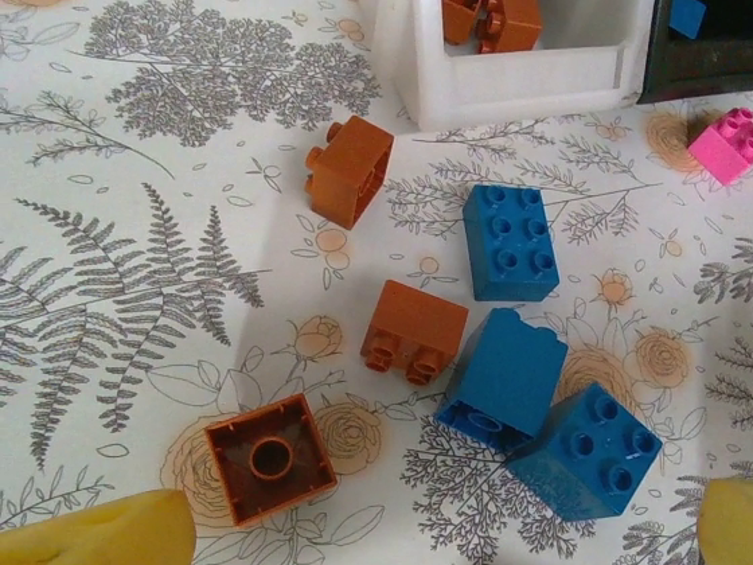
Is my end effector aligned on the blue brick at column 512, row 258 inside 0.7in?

no

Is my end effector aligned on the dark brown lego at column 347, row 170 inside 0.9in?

no

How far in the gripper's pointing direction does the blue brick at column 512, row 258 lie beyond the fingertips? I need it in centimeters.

About 13.5cm, forward only.

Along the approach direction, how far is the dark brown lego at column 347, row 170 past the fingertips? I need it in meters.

That'd be 0.136m.

